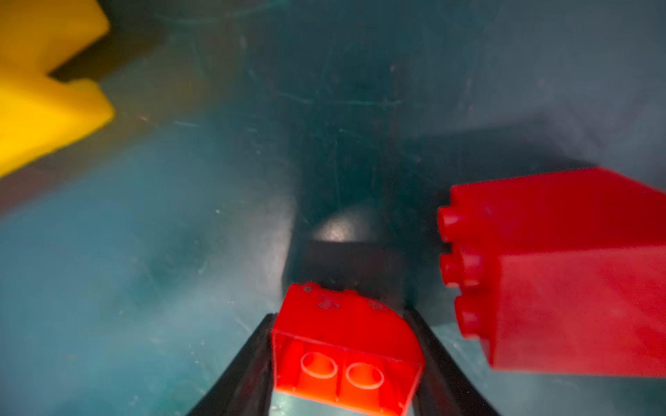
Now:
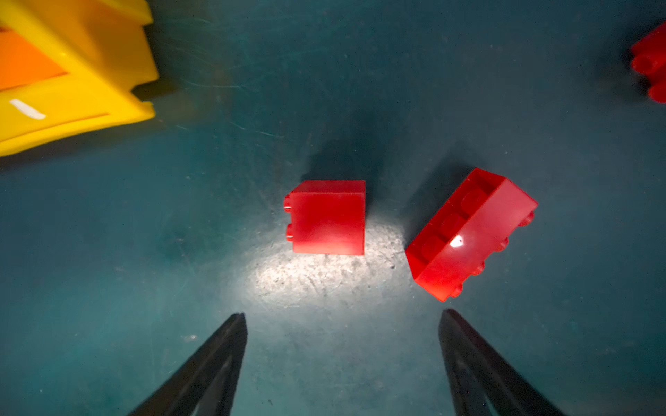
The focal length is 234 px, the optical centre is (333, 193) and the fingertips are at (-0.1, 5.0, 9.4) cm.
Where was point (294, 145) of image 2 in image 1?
[426, 115]
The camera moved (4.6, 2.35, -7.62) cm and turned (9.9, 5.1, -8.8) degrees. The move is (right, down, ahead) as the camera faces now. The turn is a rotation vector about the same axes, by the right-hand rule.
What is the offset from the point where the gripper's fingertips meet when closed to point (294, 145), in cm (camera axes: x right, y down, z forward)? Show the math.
Same point in image 1: (426, 115)
Lens distortion: small
Corrected for the turn = (426, 115) rotated by (-9.9, -5.1, 8.8) degrees = (407, 172)
Parallax in x = 407 - 294 = 113 px
Pixels from centre = 407 - 333 = 74 px
Depth = (focal length * move right - pixels from centre * move ahead) / parallax = (234 * 4.6 - 74 * (-7.62)) / 113 = (1076.4 - (-563.88)) / 113 = 1640.28 / 113 = 14.5 cm
Right of the camera ≈ -2.4 cm
Down from the camera ≈ -2.8 cm
From the fingertips = (right, down, depth) - fingertips = (-2.4, -2.8, 14.5) - (-0.1, 5.0, 9.4) = (-2.3, -7.8, 5.1) cm
Is that point where the fingertips would close? no
